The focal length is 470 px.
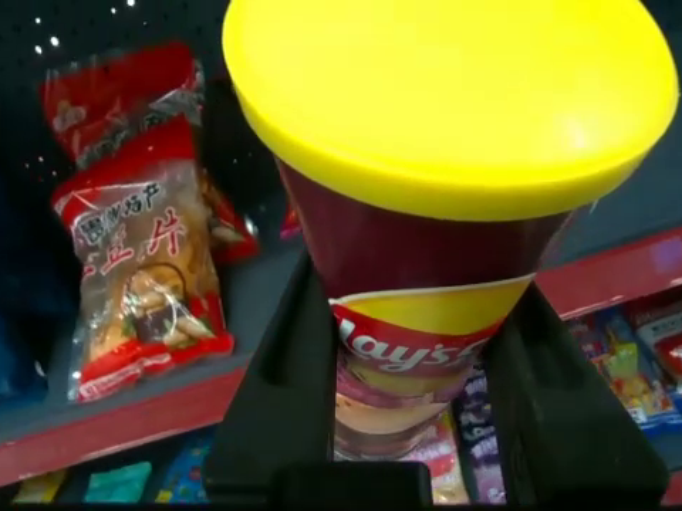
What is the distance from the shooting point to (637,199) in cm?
32.4

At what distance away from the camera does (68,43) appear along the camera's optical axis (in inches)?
21.00

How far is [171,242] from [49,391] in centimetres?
22.0

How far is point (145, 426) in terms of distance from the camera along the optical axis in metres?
0.42

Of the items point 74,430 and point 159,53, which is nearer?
point 74,430

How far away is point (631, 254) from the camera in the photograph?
0.947ft

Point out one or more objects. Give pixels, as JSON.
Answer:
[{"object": "maroon chip can", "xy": [431, 334]}]

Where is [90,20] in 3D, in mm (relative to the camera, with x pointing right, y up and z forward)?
(-271, 256, 519)

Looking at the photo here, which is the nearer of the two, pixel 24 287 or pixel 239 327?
pixel 239 327

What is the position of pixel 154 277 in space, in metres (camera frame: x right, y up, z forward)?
(-0.168, -0.020, 0.430)

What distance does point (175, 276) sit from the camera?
0.43 m

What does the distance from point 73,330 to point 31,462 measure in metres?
0.17

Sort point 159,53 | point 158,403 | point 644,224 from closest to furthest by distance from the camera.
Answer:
point 644,224, point 158,403, point 159,53

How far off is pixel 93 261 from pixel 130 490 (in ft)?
1.93

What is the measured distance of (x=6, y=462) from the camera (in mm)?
470

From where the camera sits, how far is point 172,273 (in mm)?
429

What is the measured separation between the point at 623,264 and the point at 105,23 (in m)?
0.56

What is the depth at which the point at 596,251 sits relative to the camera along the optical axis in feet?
0.98
